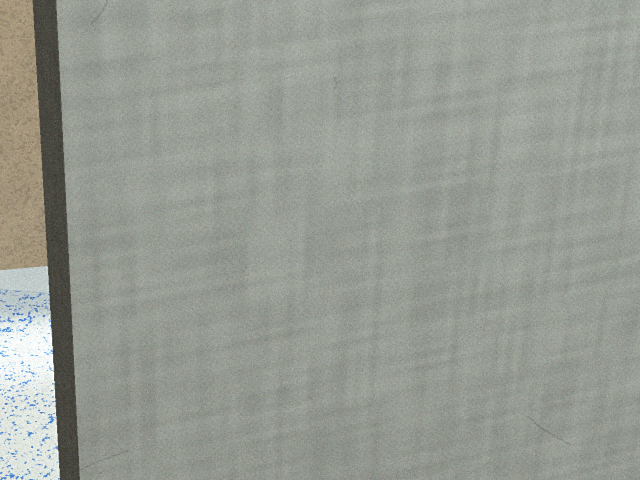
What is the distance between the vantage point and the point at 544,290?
40.6cm

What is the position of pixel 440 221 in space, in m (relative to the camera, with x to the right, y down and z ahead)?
(0.027, -0.004, 0.383)

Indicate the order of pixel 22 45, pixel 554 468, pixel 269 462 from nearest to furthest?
pixel 269 462, pixel 554 468, pixel 22 45

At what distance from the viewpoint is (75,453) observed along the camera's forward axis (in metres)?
0.38

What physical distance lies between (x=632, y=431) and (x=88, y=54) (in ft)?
0.61

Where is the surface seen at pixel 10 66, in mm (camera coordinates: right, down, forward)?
(-135, -76, 753)

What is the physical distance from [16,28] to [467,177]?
16.04 inches

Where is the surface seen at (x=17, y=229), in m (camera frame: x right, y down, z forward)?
(-0.140, -0.005, 0.796)

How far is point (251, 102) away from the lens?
0.35m

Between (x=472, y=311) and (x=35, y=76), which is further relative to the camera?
(x=35, y=76)

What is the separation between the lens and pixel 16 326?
766 mm

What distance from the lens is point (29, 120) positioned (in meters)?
0.77

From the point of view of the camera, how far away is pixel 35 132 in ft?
2.53

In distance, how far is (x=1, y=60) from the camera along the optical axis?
2.464ft

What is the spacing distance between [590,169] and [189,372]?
10.2 cm

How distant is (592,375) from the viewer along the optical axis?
426 mm

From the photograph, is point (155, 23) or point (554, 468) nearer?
point (155, 23)

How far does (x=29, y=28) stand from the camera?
74.6 cm

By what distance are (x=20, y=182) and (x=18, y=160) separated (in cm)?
1.1

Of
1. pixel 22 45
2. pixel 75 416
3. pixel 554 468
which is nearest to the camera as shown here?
pixel 75 416

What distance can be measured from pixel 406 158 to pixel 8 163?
43.7 cm

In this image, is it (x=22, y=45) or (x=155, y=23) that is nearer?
(x=155, y=23)

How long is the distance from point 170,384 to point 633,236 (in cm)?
11.6
